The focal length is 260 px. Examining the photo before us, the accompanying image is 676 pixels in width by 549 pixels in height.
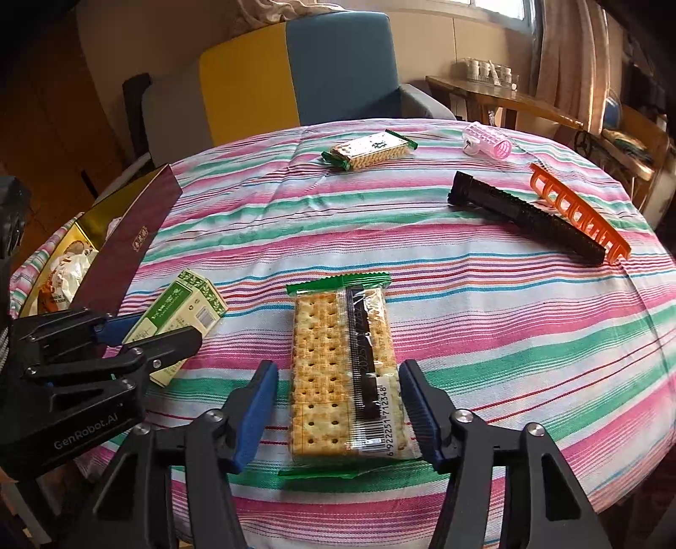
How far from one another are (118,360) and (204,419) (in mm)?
60

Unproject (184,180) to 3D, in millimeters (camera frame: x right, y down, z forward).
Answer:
(-250, -191, 341)

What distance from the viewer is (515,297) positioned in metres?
0.138

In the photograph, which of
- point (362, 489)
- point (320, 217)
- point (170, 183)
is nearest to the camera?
point (362, 489)

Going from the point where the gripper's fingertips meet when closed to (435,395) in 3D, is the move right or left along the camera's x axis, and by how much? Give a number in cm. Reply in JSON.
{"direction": "right", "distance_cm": 3.4}

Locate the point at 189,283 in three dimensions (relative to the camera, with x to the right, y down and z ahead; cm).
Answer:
(-9.1, -0.8, 14.1)

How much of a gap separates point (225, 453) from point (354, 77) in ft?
3.315

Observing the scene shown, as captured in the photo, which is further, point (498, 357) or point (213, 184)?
point (213, 184)

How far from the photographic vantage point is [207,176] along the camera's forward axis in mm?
323

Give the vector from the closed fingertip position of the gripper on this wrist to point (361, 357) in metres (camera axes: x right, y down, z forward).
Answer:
(0.010, -0.009, -0.015)

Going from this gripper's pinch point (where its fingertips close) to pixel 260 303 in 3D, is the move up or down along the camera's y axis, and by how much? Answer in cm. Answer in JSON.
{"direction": "up", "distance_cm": 3.2}

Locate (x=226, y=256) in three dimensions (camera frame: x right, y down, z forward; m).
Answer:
(-0.091, -0.033, 0.199)

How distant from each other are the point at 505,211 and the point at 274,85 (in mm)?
935

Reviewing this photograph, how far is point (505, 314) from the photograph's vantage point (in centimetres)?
13.2

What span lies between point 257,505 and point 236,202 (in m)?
0.272

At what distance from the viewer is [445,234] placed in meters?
0.182

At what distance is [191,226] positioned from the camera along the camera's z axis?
0.243 meters

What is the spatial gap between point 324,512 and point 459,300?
133mm

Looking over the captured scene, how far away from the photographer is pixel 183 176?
13.86 inches

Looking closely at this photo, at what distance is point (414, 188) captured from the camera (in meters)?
0.226

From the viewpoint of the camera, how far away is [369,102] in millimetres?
726

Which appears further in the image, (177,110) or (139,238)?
(177,110)

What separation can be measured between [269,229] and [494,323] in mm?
185

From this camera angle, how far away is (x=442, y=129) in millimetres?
318

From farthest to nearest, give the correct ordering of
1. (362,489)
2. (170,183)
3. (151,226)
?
1. (170,183)
2. (151,226)
3. (362,489)

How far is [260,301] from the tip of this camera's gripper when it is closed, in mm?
69
